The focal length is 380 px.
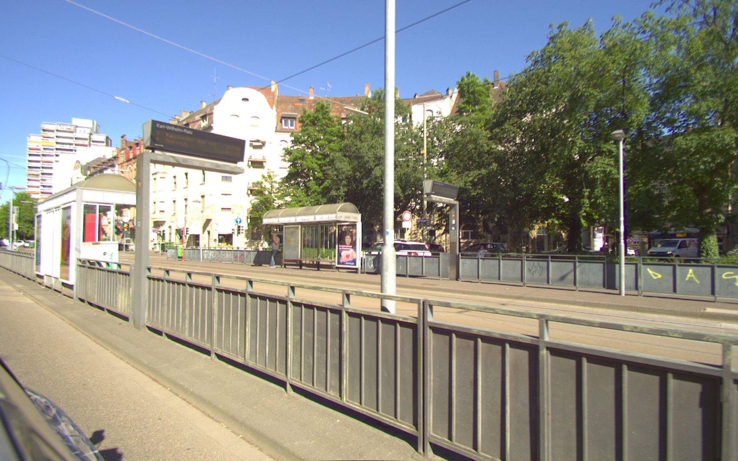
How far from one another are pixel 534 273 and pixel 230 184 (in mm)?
42223

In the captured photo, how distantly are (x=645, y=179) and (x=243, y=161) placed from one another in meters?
18.5

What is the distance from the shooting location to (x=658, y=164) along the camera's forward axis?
598 inches

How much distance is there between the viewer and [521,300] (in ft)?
31.6

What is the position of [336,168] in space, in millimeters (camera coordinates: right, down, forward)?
(-1974, -4257, 27790)

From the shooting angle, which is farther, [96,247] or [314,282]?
[314,282]

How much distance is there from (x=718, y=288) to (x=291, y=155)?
27.1 metres

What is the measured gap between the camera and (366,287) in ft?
42.3

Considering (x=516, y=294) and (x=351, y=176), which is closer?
(x=516, y=294)

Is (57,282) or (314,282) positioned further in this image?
(314,282)

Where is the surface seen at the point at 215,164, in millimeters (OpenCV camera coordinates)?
(-2570, -1078, 6642)

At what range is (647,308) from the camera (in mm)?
7960

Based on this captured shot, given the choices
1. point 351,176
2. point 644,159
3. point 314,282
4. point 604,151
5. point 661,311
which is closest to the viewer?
point 661,311

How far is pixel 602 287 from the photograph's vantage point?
33.2 ft

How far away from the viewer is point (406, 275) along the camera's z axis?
14.3 meters

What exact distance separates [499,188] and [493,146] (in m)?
2.15

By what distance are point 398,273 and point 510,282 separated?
14.2 feet

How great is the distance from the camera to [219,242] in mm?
46785

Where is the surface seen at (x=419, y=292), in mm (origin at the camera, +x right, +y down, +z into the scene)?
(1667, 1836, 11474)

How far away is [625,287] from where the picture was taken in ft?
31.6

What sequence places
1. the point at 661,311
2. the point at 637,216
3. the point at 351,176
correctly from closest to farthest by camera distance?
1. the point at 661,311
2. the point at 351,176
3. the point at 637,216

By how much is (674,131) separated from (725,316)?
49.8ft

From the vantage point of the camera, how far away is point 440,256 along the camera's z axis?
16262 millimetres
